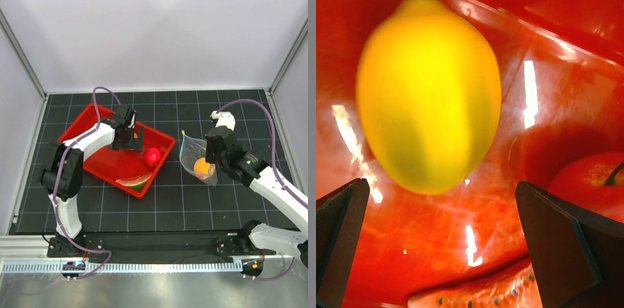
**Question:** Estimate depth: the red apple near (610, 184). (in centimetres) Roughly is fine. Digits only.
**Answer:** 14

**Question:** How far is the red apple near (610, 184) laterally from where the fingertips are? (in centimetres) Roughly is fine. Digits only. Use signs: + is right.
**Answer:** 9

